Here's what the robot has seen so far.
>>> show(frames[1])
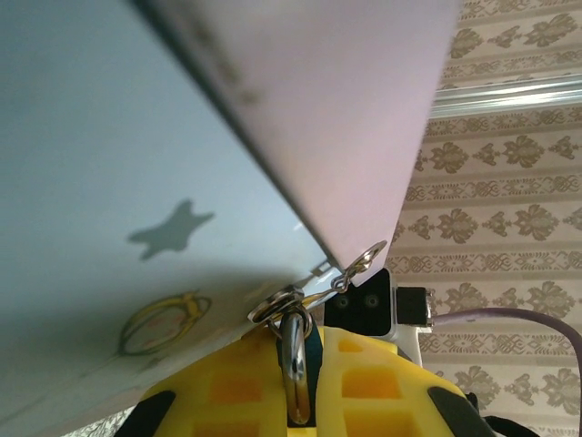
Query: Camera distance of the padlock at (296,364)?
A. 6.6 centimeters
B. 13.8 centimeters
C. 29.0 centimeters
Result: A.
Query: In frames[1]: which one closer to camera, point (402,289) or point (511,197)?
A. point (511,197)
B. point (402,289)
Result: B.
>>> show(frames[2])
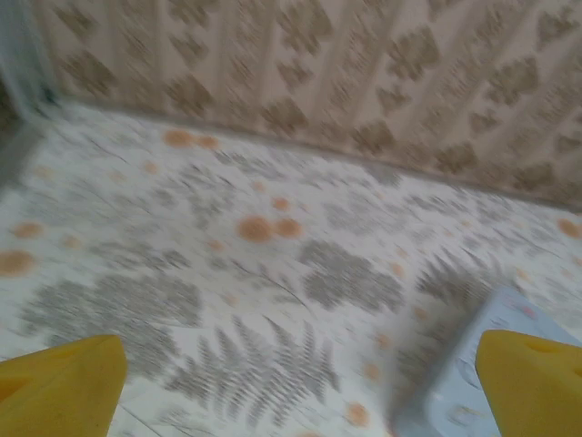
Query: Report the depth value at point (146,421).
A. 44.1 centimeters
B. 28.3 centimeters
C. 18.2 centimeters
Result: B.
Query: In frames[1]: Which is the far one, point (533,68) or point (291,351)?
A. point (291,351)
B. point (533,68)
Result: B.
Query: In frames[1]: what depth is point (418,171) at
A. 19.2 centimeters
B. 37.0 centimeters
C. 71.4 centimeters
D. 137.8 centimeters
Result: C.
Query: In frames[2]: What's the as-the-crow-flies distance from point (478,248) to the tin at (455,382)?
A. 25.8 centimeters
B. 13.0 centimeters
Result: A.
